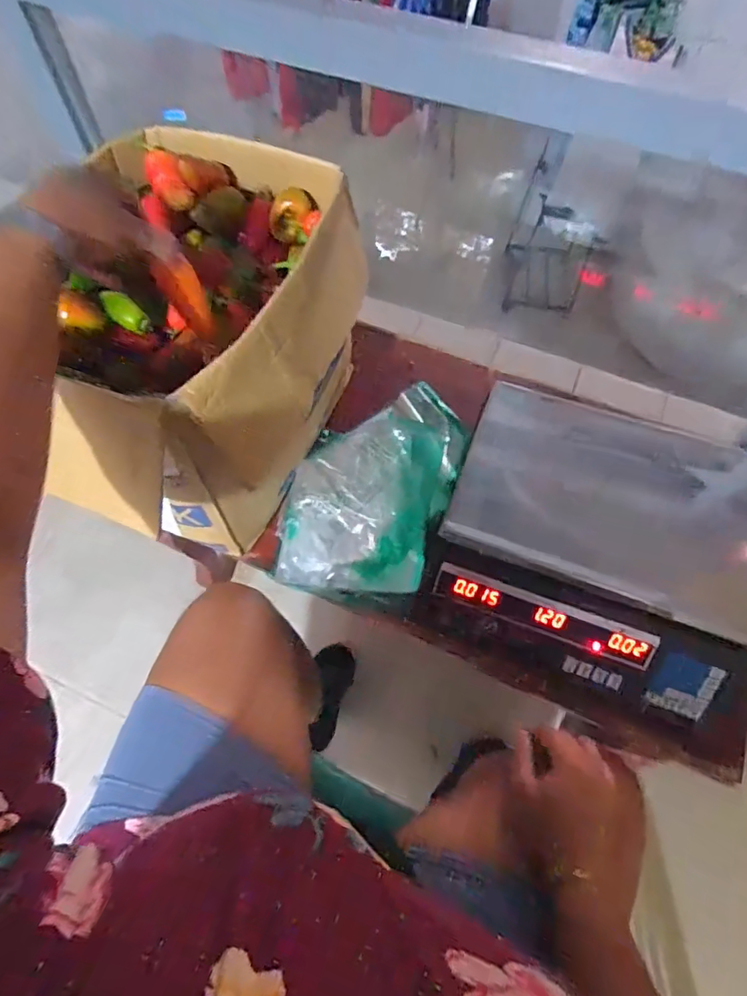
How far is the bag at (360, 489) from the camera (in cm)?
67.2
